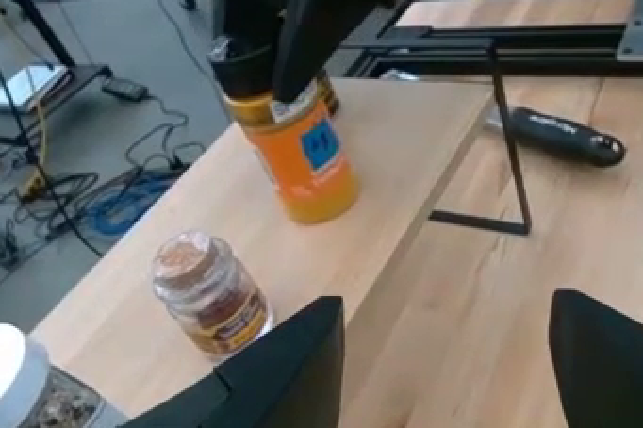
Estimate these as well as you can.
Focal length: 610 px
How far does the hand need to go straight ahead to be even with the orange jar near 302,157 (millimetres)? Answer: 236 millimetres
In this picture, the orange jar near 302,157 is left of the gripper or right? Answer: left
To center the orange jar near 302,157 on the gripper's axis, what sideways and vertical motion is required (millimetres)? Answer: left 64 millimetres, then down 28 millimetres
